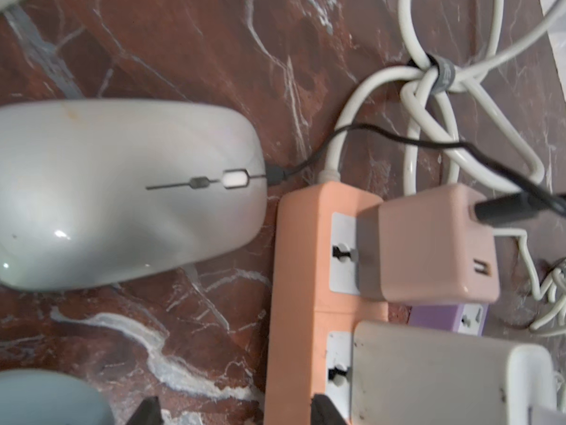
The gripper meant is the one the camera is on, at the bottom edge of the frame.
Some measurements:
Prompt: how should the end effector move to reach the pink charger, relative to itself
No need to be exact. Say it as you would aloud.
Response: seventy-three millimetres to the right, thirty millimetres up, forty-three millimetres forward

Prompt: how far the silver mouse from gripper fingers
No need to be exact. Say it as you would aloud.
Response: seventy-three millimetres

